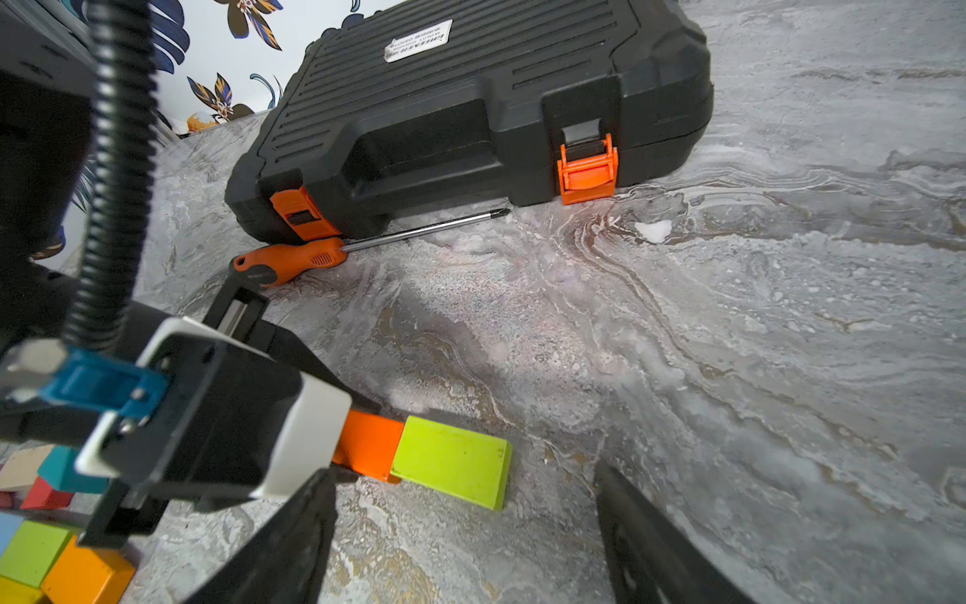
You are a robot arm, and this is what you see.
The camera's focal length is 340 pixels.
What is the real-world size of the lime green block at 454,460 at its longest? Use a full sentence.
From one end to the other, the lime green block at 454,460 is roughly 61 millimeters.
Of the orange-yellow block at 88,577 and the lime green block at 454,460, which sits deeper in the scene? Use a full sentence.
Measured from the camera, the farther of the orange-yellow block at 88,577 and the lime green block at 454,460 is the orange-yellow block.
